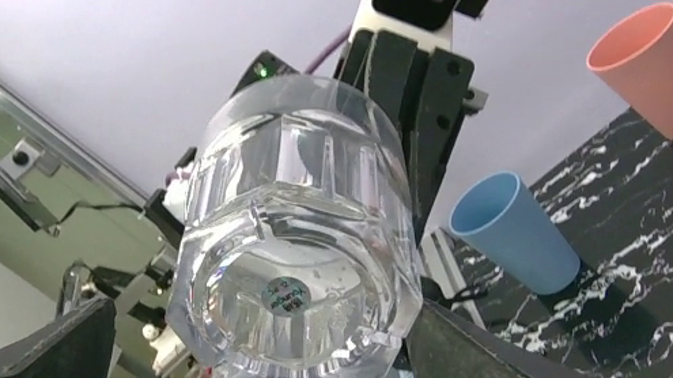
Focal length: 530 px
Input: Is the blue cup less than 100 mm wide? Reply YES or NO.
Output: YES
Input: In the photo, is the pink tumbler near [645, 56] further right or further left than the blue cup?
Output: right
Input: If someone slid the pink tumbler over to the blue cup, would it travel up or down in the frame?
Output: down
